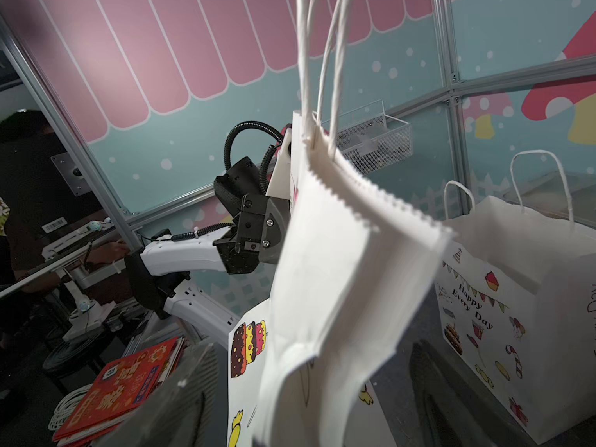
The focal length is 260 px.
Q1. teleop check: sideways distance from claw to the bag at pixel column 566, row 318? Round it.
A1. Right by 33 cm.

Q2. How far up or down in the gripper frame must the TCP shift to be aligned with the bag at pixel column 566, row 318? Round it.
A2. Down by 18 cm.

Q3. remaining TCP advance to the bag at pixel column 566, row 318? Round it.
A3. About 19 cm.

